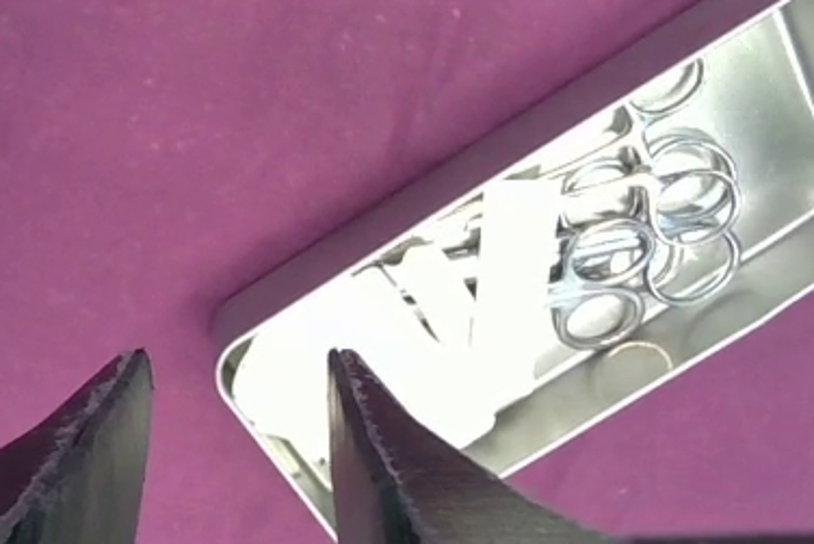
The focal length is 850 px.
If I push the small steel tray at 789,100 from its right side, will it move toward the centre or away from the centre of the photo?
toward the centre
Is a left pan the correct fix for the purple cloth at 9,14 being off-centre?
yes
